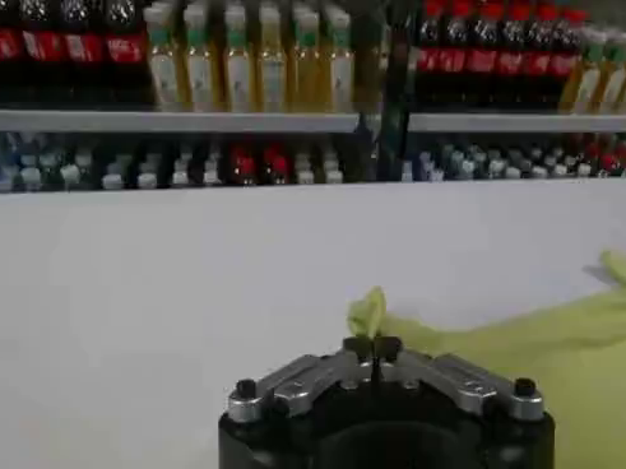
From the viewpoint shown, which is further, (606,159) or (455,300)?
(606,159)

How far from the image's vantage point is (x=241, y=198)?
442 millimetres

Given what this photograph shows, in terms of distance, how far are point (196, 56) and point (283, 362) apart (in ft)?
2.548

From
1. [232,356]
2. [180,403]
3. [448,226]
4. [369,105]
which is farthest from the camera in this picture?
[369,105]

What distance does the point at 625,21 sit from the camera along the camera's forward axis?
123.1 cm

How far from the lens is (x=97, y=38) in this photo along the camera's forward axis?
2.731ft

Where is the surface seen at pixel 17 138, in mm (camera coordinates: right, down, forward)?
(-713, -232, 1075)

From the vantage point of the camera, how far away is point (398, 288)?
32.1 cm

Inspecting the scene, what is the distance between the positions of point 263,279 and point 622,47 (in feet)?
3.676

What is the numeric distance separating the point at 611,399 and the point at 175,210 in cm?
37.7

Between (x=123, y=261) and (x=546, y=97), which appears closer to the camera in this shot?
(x=123, y=261)

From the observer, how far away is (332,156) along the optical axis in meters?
1.114

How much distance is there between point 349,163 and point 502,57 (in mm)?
439

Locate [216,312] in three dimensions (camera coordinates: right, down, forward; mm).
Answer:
(-66, 54, 295)

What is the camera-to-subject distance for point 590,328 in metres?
0.288

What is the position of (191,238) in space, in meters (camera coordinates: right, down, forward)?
(-0.104, 0.004, 0.373)

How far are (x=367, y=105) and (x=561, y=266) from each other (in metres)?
0.638

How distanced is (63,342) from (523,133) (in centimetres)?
131.2

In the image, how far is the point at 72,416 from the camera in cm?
22.6

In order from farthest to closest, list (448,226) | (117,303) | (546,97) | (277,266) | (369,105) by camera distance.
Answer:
(546,97)
(369,105)
(448,226)
(277,266)
(117,303)

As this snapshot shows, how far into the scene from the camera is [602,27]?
1030mm

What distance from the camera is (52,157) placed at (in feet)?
3.292
